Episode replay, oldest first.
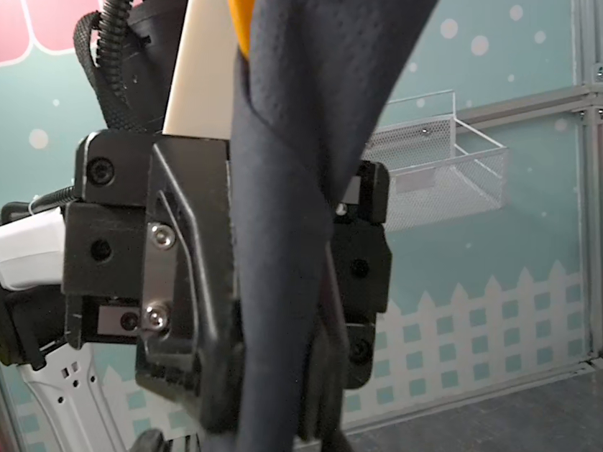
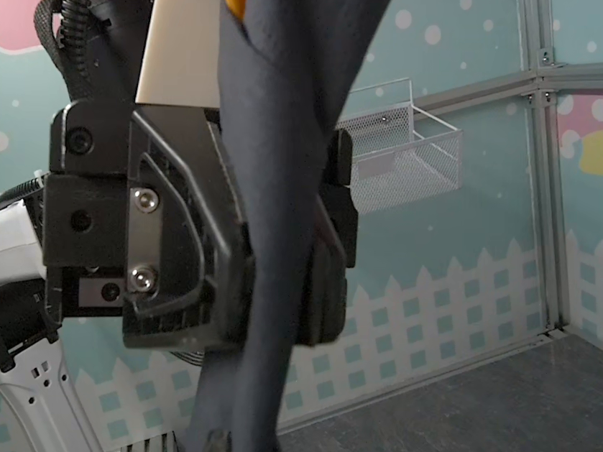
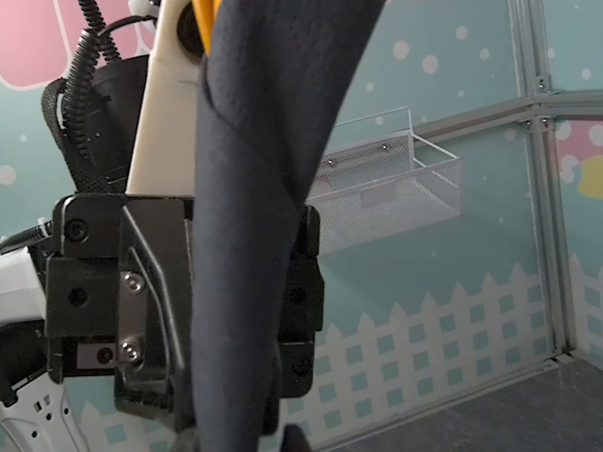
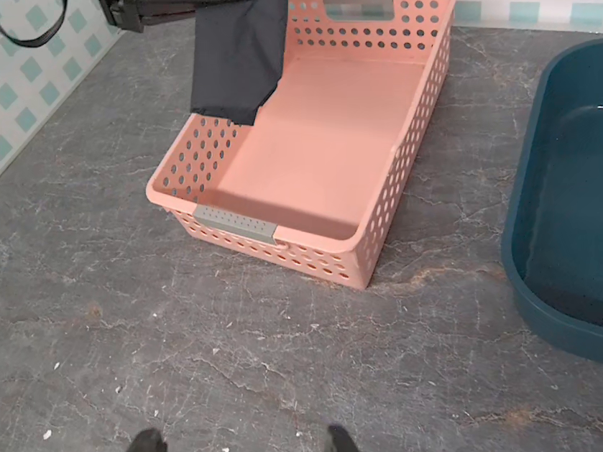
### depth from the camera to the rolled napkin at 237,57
roughly 32 centimeters

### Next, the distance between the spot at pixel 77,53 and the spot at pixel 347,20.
roughly 52 centimeters

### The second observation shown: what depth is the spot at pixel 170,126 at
roughly 12 centimeters

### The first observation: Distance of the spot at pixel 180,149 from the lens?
roughly 13 centimeters

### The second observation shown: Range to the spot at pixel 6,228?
roughly 36 centimeters

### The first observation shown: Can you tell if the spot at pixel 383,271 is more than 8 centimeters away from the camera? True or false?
true

